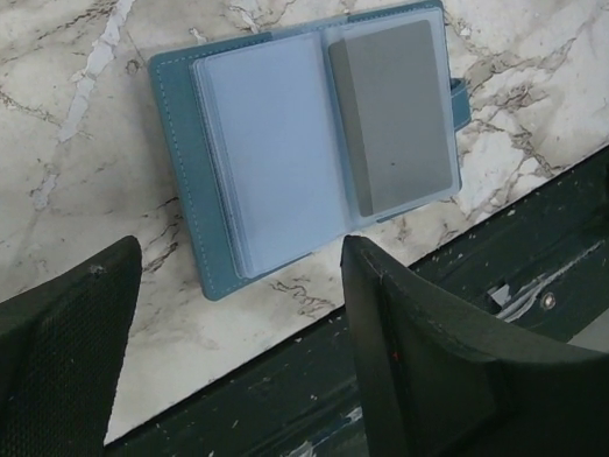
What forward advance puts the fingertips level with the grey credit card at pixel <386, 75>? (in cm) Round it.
around 11cm

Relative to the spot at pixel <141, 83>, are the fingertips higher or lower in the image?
lower

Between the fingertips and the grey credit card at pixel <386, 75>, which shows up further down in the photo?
the fingertips

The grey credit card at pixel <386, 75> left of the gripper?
no

